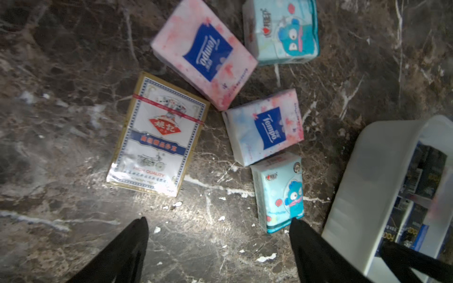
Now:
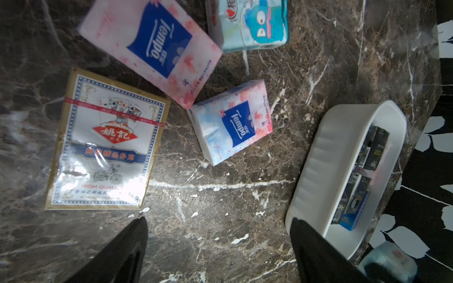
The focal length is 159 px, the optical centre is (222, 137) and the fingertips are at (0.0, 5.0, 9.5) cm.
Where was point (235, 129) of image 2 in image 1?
[266, 132]
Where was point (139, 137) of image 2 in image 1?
[182, 131]
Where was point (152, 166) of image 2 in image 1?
[188, 161]
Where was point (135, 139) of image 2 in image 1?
[178, 132]
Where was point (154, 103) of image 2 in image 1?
[197, 104]
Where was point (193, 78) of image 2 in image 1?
[232, 83]
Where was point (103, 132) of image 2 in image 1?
[156, 124]
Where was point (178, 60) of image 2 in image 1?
[220, 67]
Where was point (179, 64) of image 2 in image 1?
[221, 70]
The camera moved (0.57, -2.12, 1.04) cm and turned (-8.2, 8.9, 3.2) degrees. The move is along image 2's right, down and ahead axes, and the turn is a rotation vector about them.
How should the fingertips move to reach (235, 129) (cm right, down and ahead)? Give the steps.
Same point in image 1: (266, 132)
Lens distortion: small
With the camera's turn undone = (266, 132) rotated by (8.2, -8.9, -3.2) degrees = (240, 108)
Parallax in y = 108 - 129 = -21 px
Pixels from centre = 108 - 137 = -29 px
Depth = (focal length * move down - pixels from centre * move ahead) / parallax = (159 * (-2.12) - (-29) * 1.04) / (-21) = (-337.08 - (-30.16)) / (-21) = -306.92 / (-21) = 14.6 cm
Right of the camera = (x - centre x) * depth / focal length = (235 - 222) * 14.6 / 159 = 1.2 cm
Down from the camera = (y - centre y) * depth / focal length = (129 - 137) * 14.6 / 159 = -0.7 cm
From the fingertips = (right, down, depth) - fingertips = (1.2, -0.7, 14.6) - (0.0, 5.0, 9.5) = (1.2, -5.7, 5.1) cm
Between the fingers? no
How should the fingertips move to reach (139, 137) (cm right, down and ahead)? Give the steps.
Same point in image 1: (182, 131)
Lens distortion: small
With the camera's turn undone = (182, 131) rotated by (8.2, -8.9, -3.2) degrees = (153, 110)
Parallax in y = 110 - 137 = -27 px
Pixels from centre = 110 - 137 = -27 px
Depth = (focal length * move down - pixels from centre * move ahead) / parallax = (159 * (-2.12) - (-27) * 1.04) / (-27) = (-337.08 - (-28.08)) / (-27) = -309 / (-27) = 11.4 cm
Right of the camera = (x - centre x) * depth / focal length = (139 - 222) * 11.4 / 159 = -6.0 cm
Down from the camera = (y - centre y) * depth / focal length = (137 - 137) * 11.4 / 159 = 0.0 cm
From the fingertips = (right, down, depth) - fingertips = (-6.0, 0.0, 11.4) - (0.0, 5.0, 9.5) = (-6.0, -5.0, 1.9) cm
Between the fingers? no
